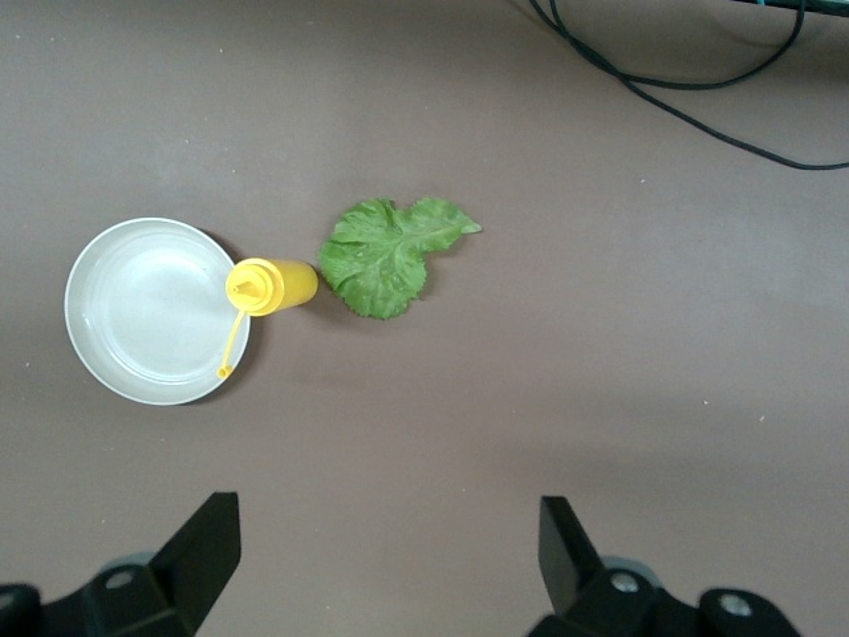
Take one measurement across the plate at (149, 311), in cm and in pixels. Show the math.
True span ≈ 19.8 cm
Opposite edges: (151, 218), (151, 404)
Span in pixels = 404 − 218 = 186 px
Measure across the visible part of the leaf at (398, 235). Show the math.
True span ≈ 14.3 cm
Opposite edges: (341, 298), (433, 198)
Span in pixels = √((433 − 341)² + (298 − 198)²) = 136 px
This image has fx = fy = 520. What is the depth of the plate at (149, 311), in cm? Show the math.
Distance = focal length × true span ÷ span in pixels = 520 × 19.8 ÷ 186 = 55.4 cm
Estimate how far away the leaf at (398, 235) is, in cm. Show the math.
Distance = focal length × true span ÷ span in pixels = 520 × 14.3 ÷ 136 = 54.7 cm
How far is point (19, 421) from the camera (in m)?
0.582
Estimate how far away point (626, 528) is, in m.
0.577
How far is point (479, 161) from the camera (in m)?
0.540
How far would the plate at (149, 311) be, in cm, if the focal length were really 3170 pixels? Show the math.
Distance = focal length × true span ÷ span in pixels = 3170 × 19.8 ÷ 186 = 337.5 cm
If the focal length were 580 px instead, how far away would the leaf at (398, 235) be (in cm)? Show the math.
Distance = focal length × true span ÷ span in pixels = 580 × 14.3 ÷ 136 = 61.0 cm
